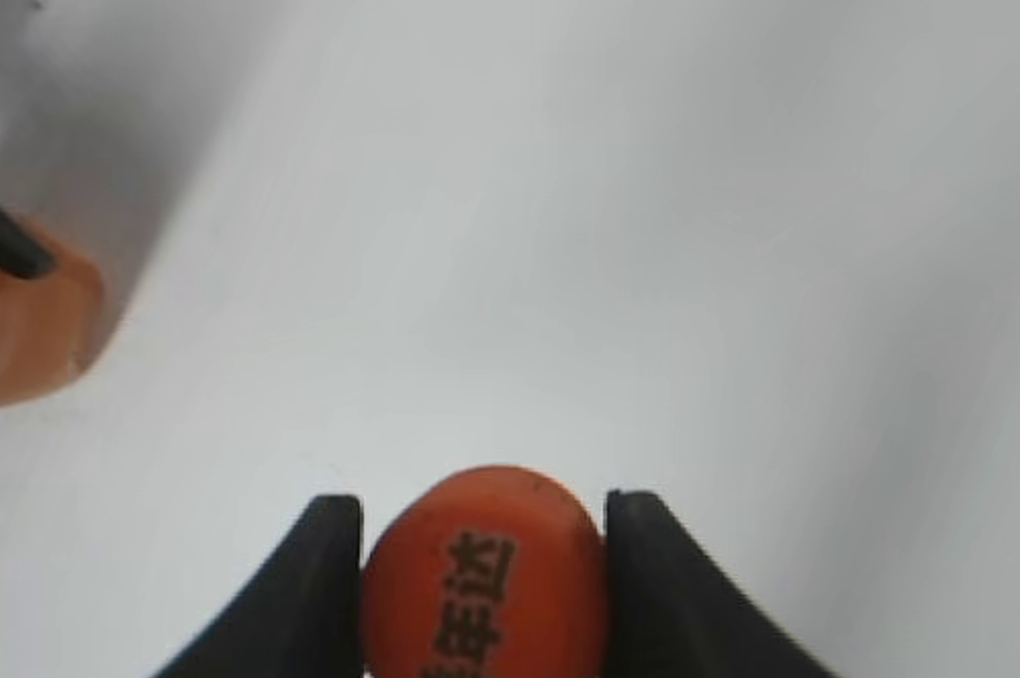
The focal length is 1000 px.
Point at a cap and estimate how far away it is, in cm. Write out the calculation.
Location: (487, 605)
Opposite edges: (362, 608), (606, 608)
Span in pixels = 606 - 362 = 244 px
Physical span ~ 2.6 cm
Distance = focal length * physical span / span in pixels = 1000 * 2.6 / 244 = 10.7 cm
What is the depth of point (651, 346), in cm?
31.8
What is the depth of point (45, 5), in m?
0.322
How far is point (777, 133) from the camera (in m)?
0.312
